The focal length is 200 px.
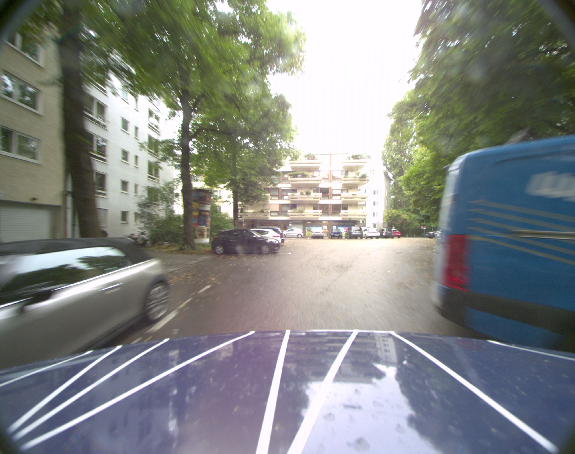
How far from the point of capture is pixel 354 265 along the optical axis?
851 centimetres

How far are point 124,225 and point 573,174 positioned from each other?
74.5 ft

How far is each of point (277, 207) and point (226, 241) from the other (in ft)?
77.7

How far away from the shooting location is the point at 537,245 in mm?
1731

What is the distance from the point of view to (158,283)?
346 centimetres

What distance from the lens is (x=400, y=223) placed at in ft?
159

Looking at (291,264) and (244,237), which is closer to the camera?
(291,264)

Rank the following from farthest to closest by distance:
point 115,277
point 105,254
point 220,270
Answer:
1. point 220,270
2. point 115,277
3. point 105,254

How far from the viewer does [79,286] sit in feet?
7.93

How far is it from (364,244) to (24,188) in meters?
21.7

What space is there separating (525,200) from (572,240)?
42 centimetres

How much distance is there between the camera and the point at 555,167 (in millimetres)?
1730

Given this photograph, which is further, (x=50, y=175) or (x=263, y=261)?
(x=50, y=175)

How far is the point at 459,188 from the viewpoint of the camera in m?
2.09

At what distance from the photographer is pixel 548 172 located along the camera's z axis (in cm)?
175

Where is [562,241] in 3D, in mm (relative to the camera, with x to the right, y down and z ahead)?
(2259, 98, 1667)

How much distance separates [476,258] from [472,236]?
21cm

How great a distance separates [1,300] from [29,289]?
0.23m

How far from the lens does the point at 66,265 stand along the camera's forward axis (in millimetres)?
2227

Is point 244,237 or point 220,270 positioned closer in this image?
point 220,270

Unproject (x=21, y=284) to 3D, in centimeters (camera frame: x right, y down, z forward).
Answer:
(-334, 69, 252)

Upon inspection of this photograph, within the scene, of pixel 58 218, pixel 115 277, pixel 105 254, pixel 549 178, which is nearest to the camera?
pixel 549 178

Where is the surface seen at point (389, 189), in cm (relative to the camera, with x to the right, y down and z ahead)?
(2765, -1085, 5551)
